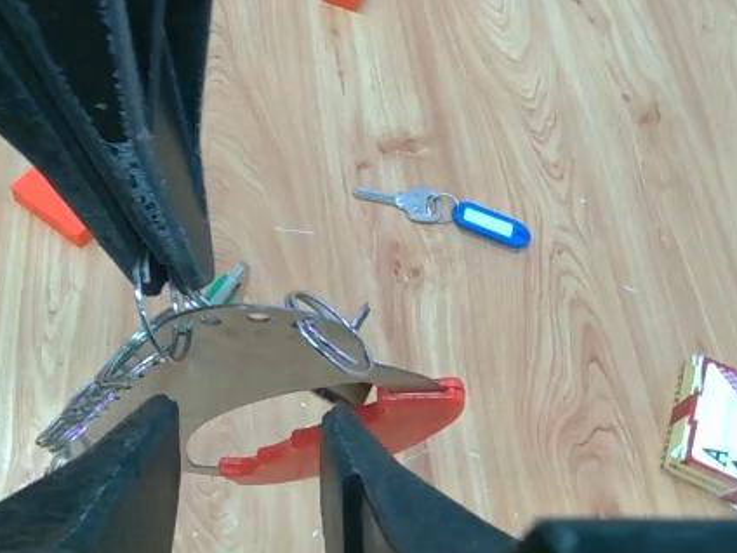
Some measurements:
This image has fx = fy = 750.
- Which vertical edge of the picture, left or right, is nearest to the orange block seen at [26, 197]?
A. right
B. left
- B.
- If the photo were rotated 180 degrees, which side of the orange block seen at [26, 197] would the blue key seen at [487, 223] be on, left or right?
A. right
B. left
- B.
